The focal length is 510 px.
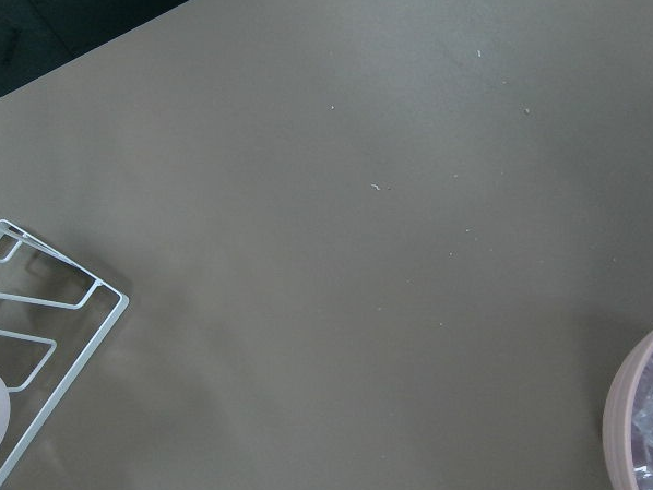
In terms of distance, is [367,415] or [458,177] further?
[458,177]

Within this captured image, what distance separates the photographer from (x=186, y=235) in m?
0.429

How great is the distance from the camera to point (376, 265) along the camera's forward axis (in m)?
0.417

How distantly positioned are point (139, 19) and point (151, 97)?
4.89 inches

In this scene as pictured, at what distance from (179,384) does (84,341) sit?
8.6 centimetres

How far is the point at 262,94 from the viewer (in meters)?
0.466

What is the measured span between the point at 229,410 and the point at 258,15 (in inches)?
14.29

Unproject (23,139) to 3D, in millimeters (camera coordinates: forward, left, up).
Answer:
(459, 274, 96)

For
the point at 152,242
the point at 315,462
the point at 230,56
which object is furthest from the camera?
the point at 230,56

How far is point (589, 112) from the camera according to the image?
1.478 feet

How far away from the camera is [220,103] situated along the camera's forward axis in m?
0.464

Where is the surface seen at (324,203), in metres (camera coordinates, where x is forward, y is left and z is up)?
(0.434, 0.001, 0.035)

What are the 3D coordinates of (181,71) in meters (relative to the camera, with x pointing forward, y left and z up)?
(0.475, 0.135, 0.162)

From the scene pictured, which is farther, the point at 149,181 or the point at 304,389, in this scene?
the point at 149,181

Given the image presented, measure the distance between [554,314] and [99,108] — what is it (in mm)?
433

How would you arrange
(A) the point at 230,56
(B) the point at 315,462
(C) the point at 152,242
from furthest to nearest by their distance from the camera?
1. (A) the point at 230,56
2. (C) the point at 152,242
3. (B) the point at 315,462

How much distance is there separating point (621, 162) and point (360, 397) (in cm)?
30.0

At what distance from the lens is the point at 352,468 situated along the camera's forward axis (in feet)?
1.228

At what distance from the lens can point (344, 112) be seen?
458 mm

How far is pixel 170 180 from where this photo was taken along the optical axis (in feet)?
1.456

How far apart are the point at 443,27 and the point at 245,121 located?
0.683 feet

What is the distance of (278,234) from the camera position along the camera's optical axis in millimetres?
427

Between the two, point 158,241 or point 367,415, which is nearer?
point 367,415
